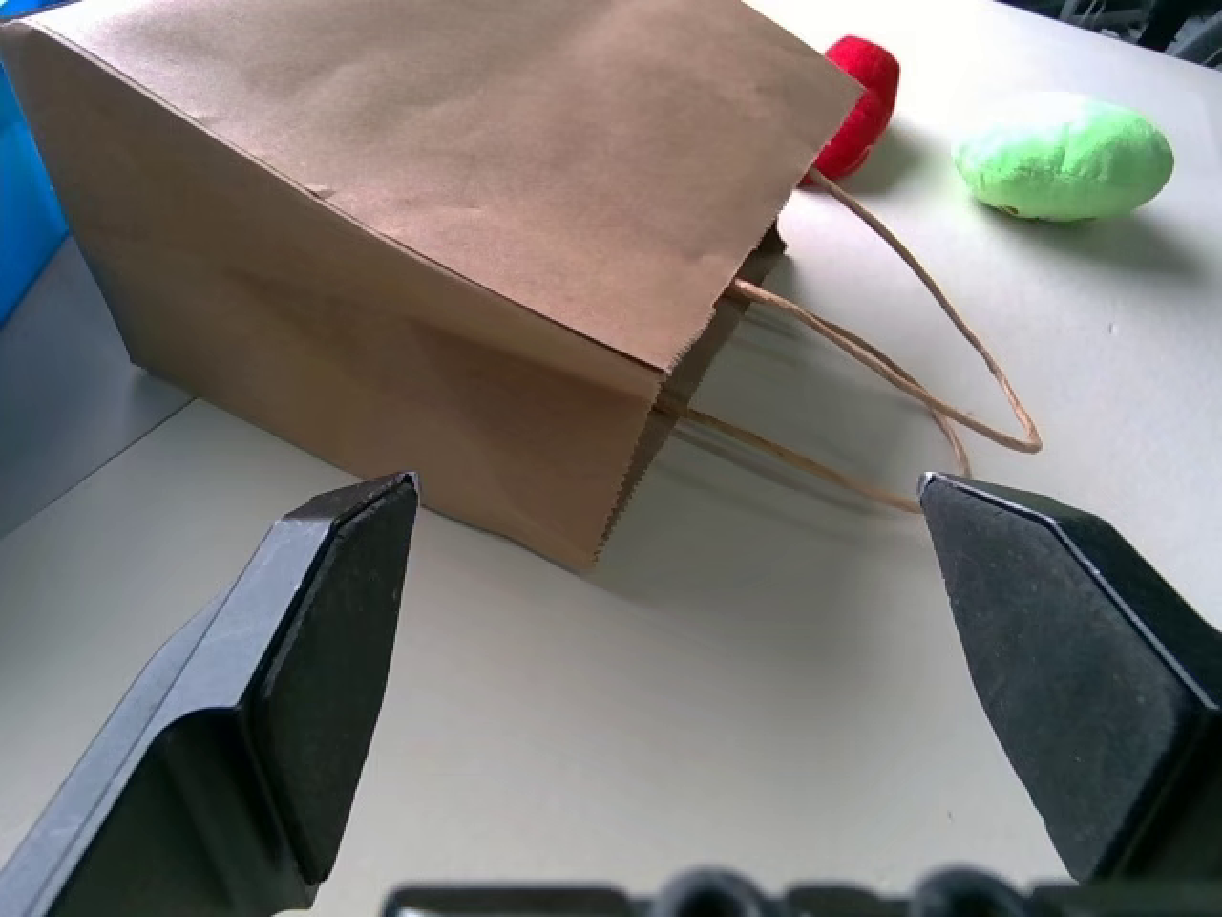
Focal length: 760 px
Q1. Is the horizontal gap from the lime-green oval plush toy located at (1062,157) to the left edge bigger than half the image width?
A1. yes

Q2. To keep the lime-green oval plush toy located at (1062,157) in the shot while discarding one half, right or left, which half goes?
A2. left

